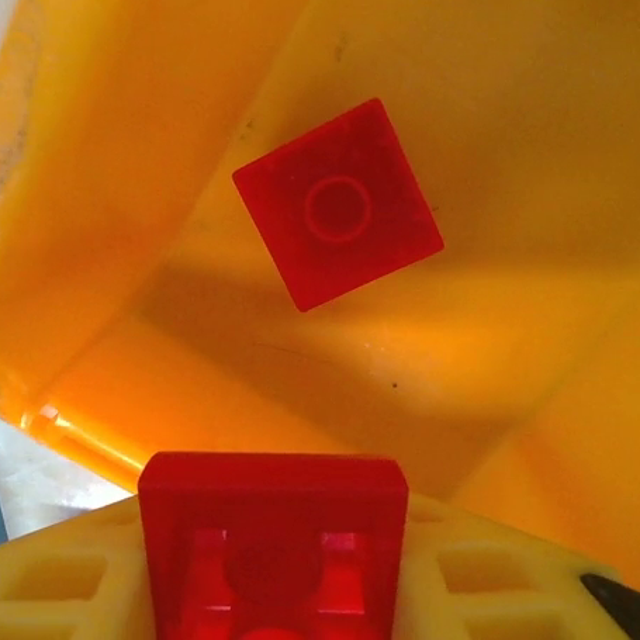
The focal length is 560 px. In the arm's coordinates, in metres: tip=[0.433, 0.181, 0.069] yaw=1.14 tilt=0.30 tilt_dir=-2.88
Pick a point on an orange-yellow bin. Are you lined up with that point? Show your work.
Orange-yellow bin: at (530, 365)
Spot straight below the gripper: (267, 517)
Offset right in the image ≈ 0.055 m
Offset up in the image ≈ 0.012 m
Image right, in the arm's axes = (cos(yaw), sin(yaw)) = (cos(1.14), sin(1.14)) = (0.418, 0.909)
Image up, in the arm's axes = (-sin(yaw), cos(yaw)) = (-0.909, 0.418)
Move = offset right × image right + offset up × image up = 0.055 × (0.418, 0.909) + 0.012 × (-0.909, 0.418) = (0.012, 0.055) m
New position = tip + move = (0.433, 0.181) + (0.012, 0.055) = (0.445, 0.236) m
Distance to move = √(0.012² + 0.055²) = 0.056 m
Lined up (within 0.02 m)? 0.056 ≥ 0.02, so no
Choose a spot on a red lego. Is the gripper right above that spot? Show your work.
Red lego: at (336, 204)
Spot straight below the gripper: (267, 517)
Offset right in the image ≈ 0.008 m
Offset up in the image ≈ 0.051 m
Image right, in the arm's axes = (cos(yaw), sin(yaw)) = (cos(1.14), sin(1.14)) = (0.418, 0.909)
Image up, in the arm's axes = (-sin(yaw), cos(yaw)) = (-0.909, 0.418)
Move = offset right × image right + offset up × image up = 0.008 × (0.418, 0.909) + 0.051 × (-0.909, 0.418) = (-0.043, 0.029) m
New position = tip + move = (0.433, 0.181) + (-0.043, 0.029) = (0.390, 0.210) m
Distance to move = √((-0.043)² + 0.029²) = 0.052 m
Lined up (within 0.02 m)? 0.052 ≥ 0.02, so no
